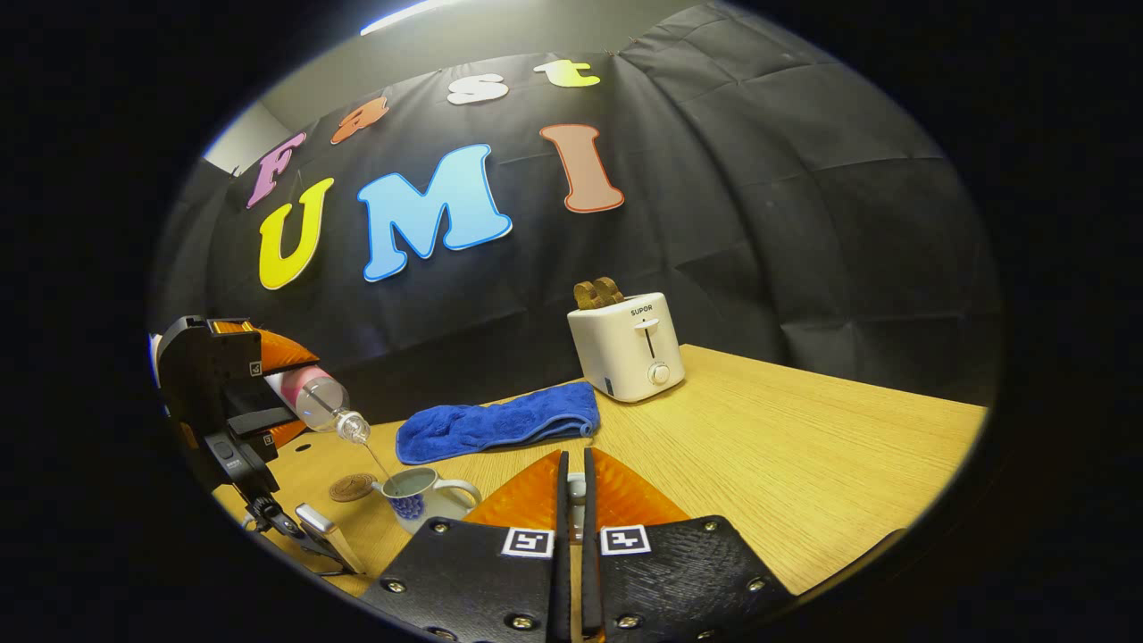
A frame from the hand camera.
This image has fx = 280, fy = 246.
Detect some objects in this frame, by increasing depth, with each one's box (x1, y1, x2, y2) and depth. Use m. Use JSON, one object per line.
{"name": "blue and white mug", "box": [372, 467, 482, 534], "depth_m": 0.155}
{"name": "blue towel", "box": [396, 382, 599, 464], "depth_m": 0.363}
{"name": "white toaster", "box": [567, 293, 685, 402], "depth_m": 0.393}
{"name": "blue letter M", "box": [358, 144, 513, 281], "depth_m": 0.556}

